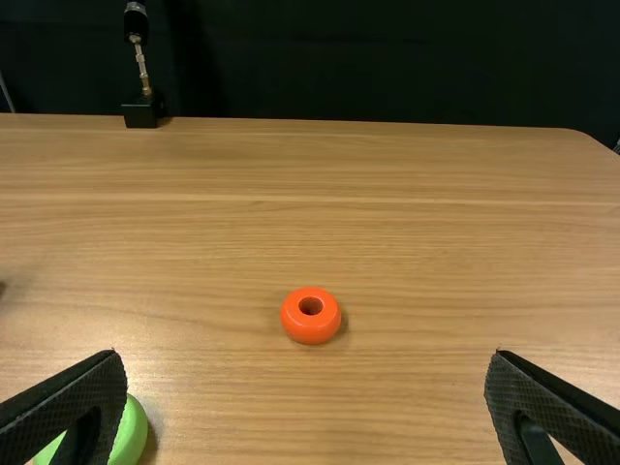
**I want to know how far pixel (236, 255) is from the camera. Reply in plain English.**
About 0.339 meters from the camera.

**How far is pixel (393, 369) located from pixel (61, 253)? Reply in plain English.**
Estimated: 0.298 meters.

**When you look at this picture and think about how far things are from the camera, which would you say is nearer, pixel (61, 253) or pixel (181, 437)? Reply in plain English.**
Going with pixel (181, 437).

